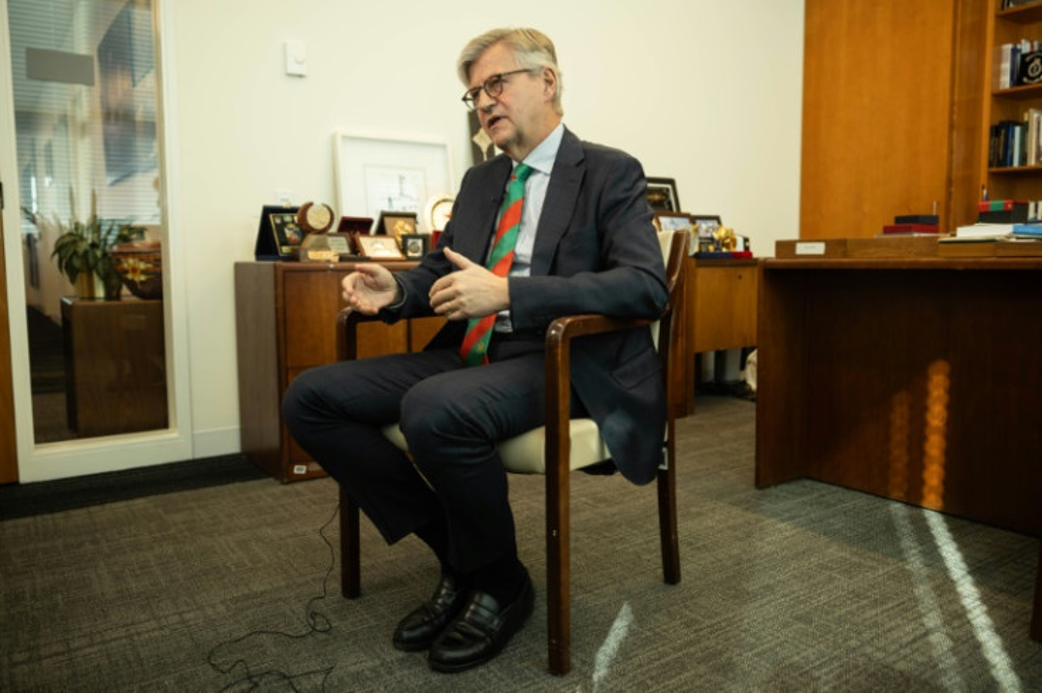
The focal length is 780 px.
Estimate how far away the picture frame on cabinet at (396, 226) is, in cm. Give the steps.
Opposite edges: (375, 227), (417, 227)
Real size ≈ 17.4 cm
Apparent size = 417 − 375 = 42 px
Depth = focal length × real size ÷ apparent size = 780 × 17.4 ÷ 42 = 323.1 cm
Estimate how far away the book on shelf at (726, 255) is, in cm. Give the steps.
Opposite edges: (693, 255), (752, 255)
Real size ≈ 30.1 cm
Apparent size = 752 − 693 = 59 px
Depth = focal length × real size ÷ apparent size = 780 × 30.1 ÷ 59 = 397.9 cm
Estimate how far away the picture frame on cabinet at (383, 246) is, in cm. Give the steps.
Opposite edges: (358, 247), (400, 247)
Real size ≈ 16.5 cm
Apparent size = 400 − 358 = 42 px
Depth = focal length × real size ÷ apparent size = 780 × 16.5 ÷ 42 = 306.4 cm
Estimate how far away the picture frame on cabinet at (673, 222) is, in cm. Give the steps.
Opposite edges: (655, 222), (692, 221)
Real size ≈ 19.3 cm
Apparent size = √((692 − 655)² + (222 − 221)²) = 37 px
Depth = focal length × real size ÷ apparent size = 780 × 19.3 ÷ 37 = 406.9 cm
